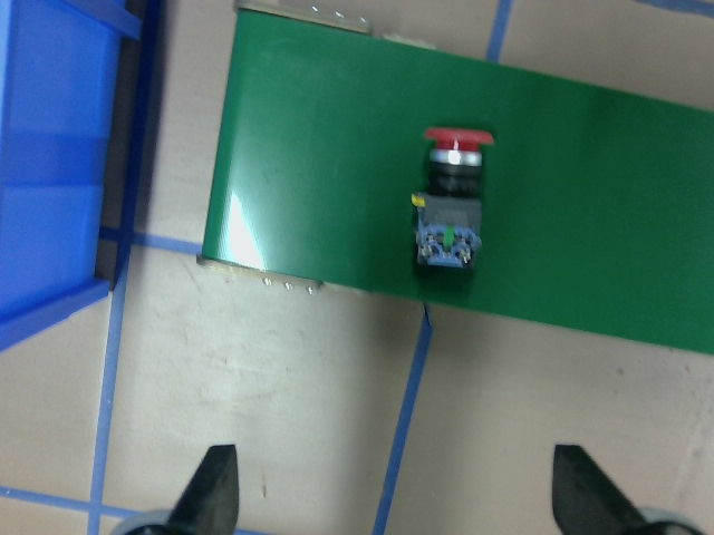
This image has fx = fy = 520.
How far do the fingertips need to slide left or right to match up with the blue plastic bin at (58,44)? left 18.4 cm
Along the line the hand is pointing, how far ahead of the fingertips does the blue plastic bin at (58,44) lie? 15.0 cm
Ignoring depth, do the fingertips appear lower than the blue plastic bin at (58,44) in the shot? yes
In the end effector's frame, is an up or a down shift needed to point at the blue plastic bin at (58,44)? up
